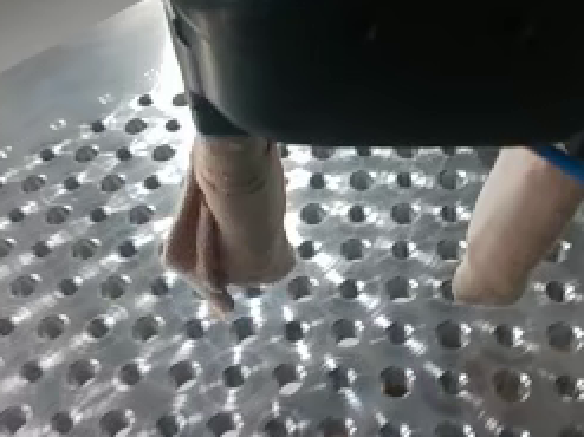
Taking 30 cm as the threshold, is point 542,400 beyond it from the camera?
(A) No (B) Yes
(A) No

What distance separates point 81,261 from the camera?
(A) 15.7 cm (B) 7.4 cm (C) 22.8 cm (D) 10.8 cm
(C) 22.8 cm

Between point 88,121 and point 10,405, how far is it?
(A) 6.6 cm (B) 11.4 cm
(B) 11.4 cm

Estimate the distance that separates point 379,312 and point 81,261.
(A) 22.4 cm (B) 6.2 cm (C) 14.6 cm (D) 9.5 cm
(D) 9.5 cm

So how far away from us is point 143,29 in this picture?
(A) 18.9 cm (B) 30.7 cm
(B) 30.7 cm

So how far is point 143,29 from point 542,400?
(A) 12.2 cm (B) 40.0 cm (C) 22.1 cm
(C) 22.1 cm

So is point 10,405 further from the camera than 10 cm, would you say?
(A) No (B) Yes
(B) Yes

